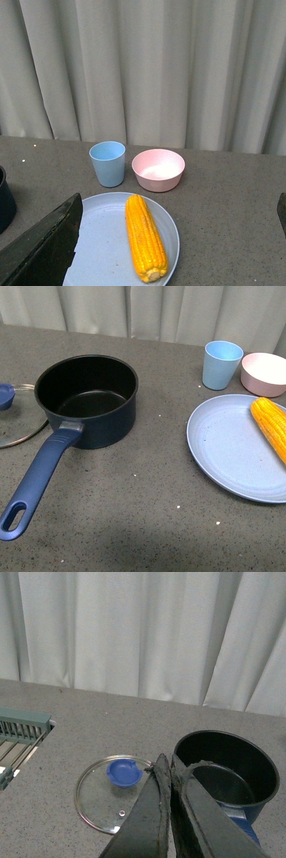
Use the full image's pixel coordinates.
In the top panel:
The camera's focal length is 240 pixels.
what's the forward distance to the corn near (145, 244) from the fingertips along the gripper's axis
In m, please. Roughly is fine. About 0.15 m.
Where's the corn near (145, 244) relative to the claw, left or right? I'd say left.
